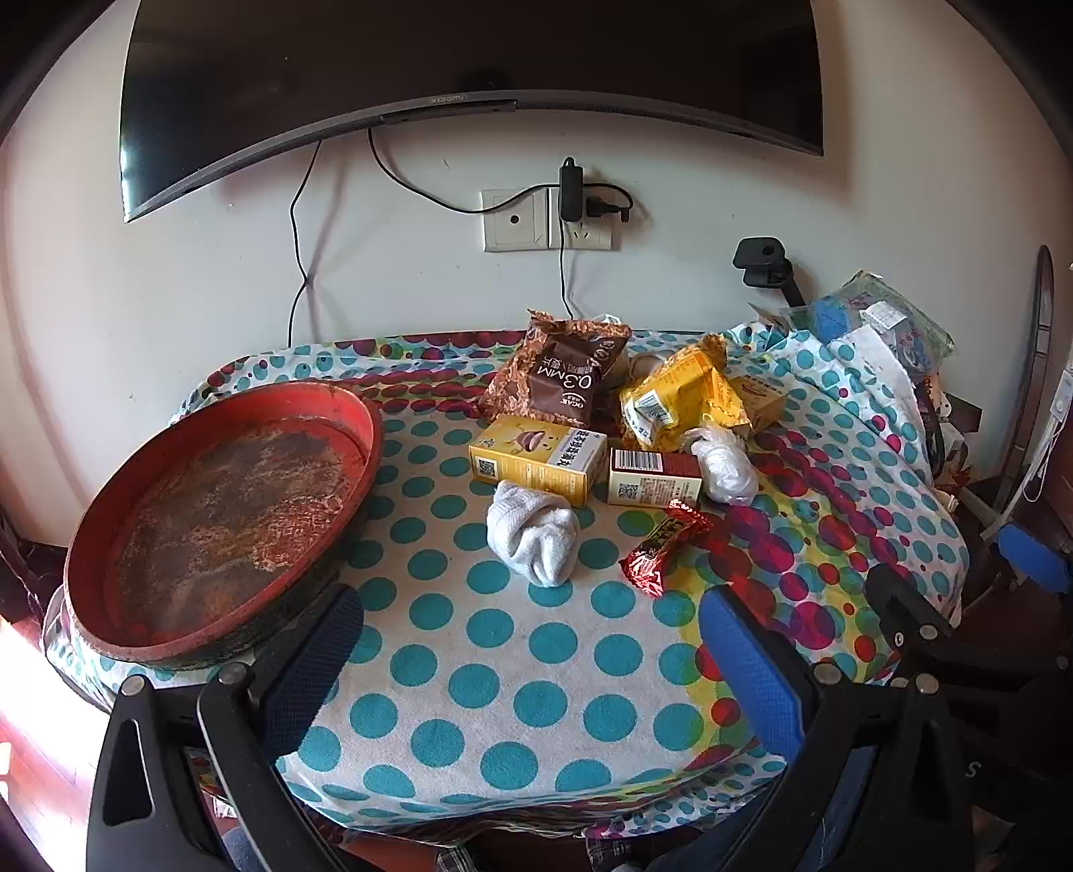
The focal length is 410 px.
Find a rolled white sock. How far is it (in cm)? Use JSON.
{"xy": [537, 534], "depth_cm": 21.5}
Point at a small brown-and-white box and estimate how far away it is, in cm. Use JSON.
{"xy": [654, 477], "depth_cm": 25.8}
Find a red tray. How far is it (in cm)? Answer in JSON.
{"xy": [222, 510], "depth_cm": 27.4}
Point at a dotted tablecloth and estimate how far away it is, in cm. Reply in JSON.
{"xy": [510, 671], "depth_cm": 18.5}
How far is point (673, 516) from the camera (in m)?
0.24
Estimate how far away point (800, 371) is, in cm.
42.0
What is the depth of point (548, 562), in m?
0.21
